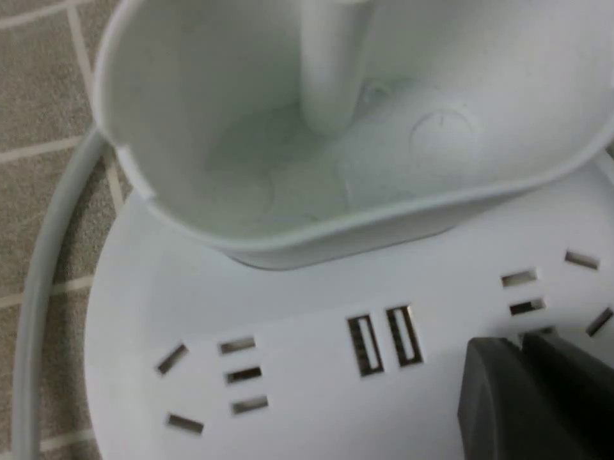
distance from camera to pixel (288, 168)?
125 mm
When you look at this picture and think about how far things are from the camera, which would you say is nearer, pixel (123, 184) or pixel (511, 212)?
Pixel (511, 212)
Estimate the camera's range to the cup near (268, 160).
125 mm
Say whether pixel (419, 269) is located less than 210 mm from the camera that shot this.
Yes
Taking depth into account, what's the distance between pixel (511, 212) and the cup near (268, 160)?
54 mm
What's the depth to pixel (566, 213)?
126 mm
Could you tell me how far apart pixel (194, 443) and pixel (566, 213) really are?
93 mm
How far into the scene is pixel (392, 256), counting from the camera?
125 mm
